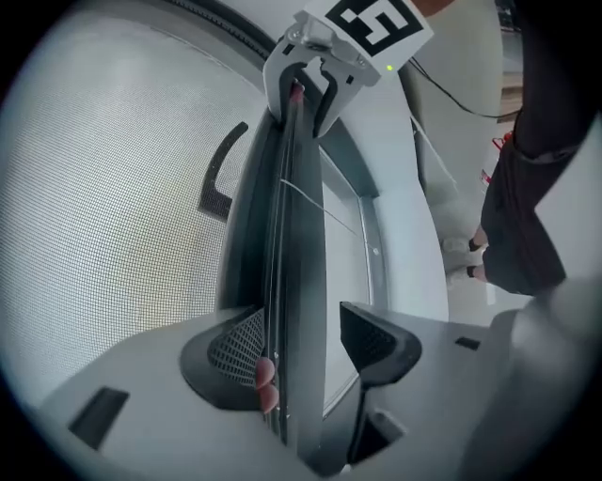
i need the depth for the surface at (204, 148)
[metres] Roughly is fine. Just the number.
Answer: 0.15
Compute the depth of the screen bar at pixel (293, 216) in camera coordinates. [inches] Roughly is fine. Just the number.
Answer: 5
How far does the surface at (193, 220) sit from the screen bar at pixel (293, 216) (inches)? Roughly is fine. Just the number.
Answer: 4
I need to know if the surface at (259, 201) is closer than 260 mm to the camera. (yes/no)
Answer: yes
